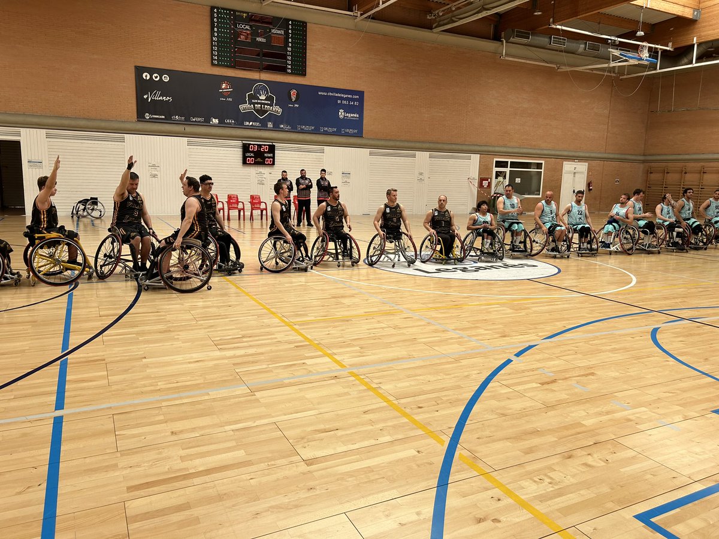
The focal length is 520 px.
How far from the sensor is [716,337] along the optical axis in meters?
5.07

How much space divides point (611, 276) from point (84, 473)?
7.88 m

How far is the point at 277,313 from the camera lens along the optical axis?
5.49m

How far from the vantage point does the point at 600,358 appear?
436 centimetres

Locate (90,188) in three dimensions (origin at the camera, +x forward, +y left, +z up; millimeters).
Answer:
(14836, 7621, 2280)

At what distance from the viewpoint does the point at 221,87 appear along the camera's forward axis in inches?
617

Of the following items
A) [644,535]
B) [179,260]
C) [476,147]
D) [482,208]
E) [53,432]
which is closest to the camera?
[644,535]

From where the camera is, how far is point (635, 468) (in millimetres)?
2672

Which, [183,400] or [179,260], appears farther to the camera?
[179,260]

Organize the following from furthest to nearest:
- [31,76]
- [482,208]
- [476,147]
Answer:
[476,147]
[31,76]
[482,208]

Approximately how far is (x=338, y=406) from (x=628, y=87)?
24450mm

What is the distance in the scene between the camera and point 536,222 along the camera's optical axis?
1015 centimetres

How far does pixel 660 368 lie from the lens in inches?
164

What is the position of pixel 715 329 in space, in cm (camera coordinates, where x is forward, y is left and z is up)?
(538, -365, -61)

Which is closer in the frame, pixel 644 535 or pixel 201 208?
pixel 644 535

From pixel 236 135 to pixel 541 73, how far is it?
1229 centimetres

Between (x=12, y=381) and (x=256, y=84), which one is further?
(x=256, y=84)

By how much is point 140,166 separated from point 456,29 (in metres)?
11.9

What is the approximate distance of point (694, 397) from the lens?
360cm

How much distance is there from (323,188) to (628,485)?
12383 millimetres

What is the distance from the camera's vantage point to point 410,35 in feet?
59.0

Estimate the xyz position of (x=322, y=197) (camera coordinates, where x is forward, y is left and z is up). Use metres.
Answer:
(15.32, 1.08, 2.11)

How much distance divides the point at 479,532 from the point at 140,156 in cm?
1533
